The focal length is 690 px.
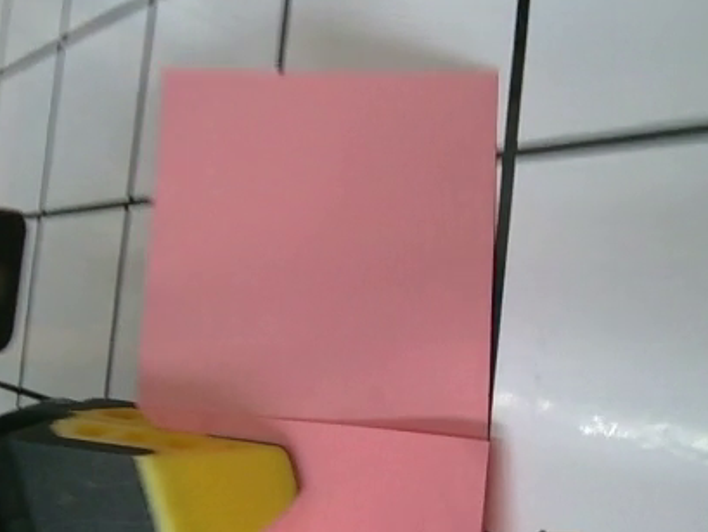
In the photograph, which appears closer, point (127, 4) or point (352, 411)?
point (352, 411)

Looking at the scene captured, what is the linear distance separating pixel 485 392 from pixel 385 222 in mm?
54

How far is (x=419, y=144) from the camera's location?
193mm

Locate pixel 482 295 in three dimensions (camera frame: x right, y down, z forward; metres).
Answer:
(0.034, 0.008, 0.182)

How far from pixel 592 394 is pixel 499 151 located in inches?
2.69

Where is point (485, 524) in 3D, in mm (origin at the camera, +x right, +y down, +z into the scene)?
(34, 66, 171)

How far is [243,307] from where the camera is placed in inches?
7.89

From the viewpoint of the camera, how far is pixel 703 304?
0.476ft

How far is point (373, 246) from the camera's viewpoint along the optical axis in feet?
0.633

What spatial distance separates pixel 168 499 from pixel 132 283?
0.169 m

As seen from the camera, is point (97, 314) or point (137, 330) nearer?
point (137, 330)

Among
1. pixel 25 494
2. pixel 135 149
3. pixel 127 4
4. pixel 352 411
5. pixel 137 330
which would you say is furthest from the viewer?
pixel 127 4

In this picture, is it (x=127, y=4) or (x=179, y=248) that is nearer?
(x=179, y=248)

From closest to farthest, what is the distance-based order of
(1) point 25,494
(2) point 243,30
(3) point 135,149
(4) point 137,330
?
1. (1) point 25,494
2. (2) point 243,30
3. (4) point 137,330
4. (3) point 135,149

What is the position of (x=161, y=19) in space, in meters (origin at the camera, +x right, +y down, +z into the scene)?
(-0.089, -0.113, 0.321)

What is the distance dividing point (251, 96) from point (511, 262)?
8.9 cm

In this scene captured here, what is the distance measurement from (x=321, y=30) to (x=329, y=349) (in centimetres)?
11.6

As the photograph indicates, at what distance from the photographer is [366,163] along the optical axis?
0.196 meters

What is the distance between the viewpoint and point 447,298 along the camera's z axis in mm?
185

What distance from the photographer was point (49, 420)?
18.6 cm

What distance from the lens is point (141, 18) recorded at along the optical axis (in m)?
0.336

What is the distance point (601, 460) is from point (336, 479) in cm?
7.6

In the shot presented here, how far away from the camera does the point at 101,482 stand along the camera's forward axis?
0.157 meters
